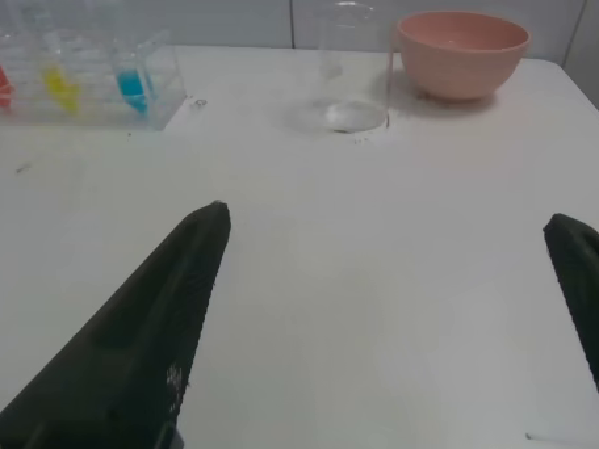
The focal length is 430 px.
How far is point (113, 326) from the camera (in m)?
0.08
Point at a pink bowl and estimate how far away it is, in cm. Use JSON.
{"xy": [452, 67], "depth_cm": 44.3}
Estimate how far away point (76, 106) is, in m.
0.43
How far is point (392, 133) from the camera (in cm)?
44.6
